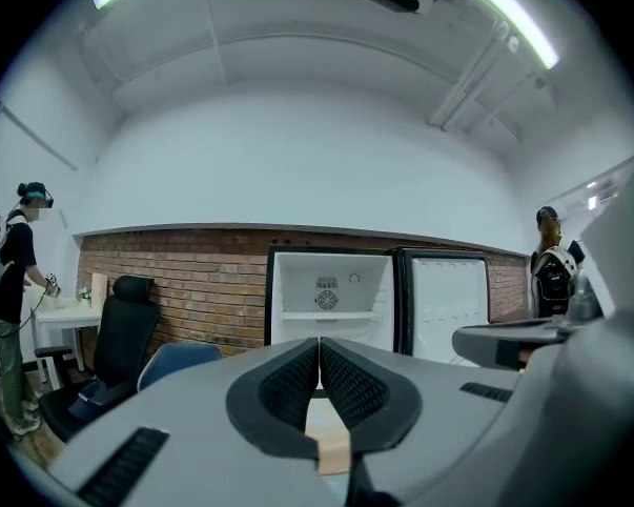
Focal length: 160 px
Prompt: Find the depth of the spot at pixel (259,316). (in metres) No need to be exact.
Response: 0.84 metres

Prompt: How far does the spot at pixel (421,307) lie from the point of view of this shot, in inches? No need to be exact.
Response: 17 inches

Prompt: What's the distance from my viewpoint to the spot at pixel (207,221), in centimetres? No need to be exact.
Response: 80 centimetres

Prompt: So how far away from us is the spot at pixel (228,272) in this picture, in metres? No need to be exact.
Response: 0.88 metres

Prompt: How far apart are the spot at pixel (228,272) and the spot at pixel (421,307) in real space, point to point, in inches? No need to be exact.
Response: 38 inches

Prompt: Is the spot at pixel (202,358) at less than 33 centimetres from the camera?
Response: No

